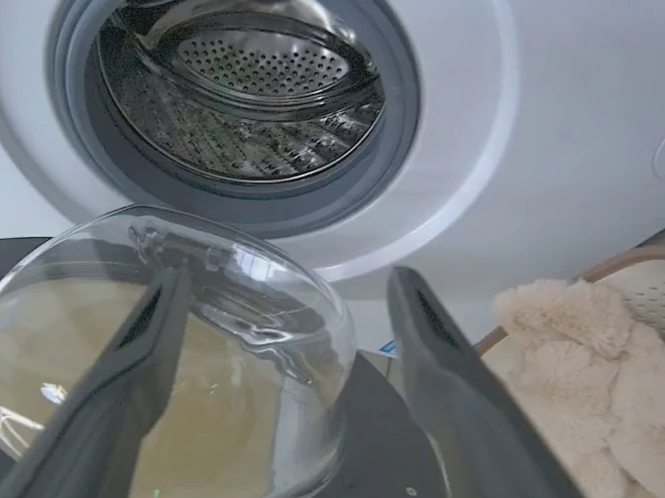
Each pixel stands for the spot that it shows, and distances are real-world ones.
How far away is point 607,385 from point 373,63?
1.111ft

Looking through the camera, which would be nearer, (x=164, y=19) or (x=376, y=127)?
(x=164, y=19)

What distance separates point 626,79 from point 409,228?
0.804ft

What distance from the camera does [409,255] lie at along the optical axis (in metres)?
0.587

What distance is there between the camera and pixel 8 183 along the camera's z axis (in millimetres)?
510

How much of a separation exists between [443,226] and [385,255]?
0.083 meters

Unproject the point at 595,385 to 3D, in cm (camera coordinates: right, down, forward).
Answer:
(22.5, 11.8, 44.7)

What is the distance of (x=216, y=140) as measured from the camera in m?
0.514

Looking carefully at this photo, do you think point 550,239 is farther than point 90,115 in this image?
Yes

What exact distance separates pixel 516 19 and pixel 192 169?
34.8cm

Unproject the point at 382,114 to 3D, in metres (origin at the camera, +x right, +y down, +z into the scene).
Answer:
(0.046, -0.127, 0.471)

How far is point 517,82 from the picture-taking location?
410mm

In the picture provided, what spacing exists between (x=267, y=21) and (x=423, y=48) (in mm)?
131

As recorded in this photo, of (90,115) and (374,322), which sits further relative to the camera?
(374,322)

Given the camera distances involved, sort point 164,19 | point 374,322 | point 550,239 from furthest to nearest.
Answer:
point 374,322 → point 550,239 → point 164,19

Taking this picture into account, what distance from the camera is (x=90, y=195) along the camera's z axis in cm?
54.6

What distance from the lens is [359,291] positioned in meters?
0.653

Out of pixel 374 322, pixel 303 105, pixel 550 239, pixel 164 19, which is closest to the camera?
pixel 164 19

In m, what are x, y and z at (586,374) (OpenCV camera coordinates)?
(0.220, 0.110, 0.453)

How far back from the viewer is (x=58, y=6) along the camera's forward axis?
0.373 m

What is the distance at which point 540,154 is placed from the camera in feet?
1.532

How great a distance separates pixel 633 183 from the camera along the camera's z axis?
1.628 ft

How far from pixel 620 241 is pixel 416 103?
0.290 meters
